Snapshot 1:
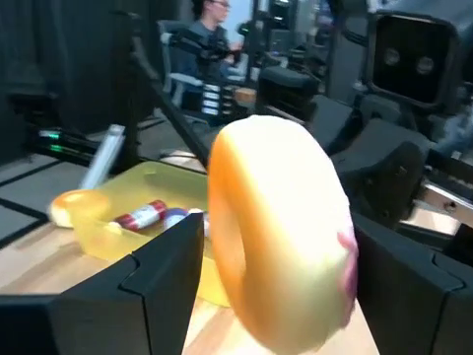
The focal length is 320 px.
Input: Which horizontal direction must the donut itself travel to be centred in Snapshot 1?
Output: Right
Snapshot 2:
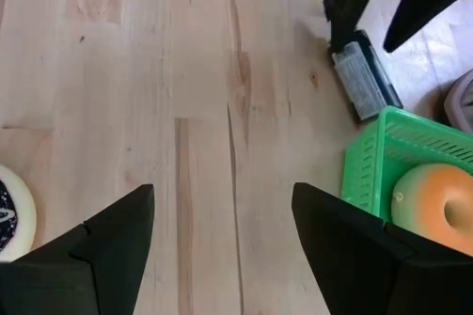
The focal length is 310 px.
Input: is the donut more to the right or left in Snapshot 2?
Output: Right
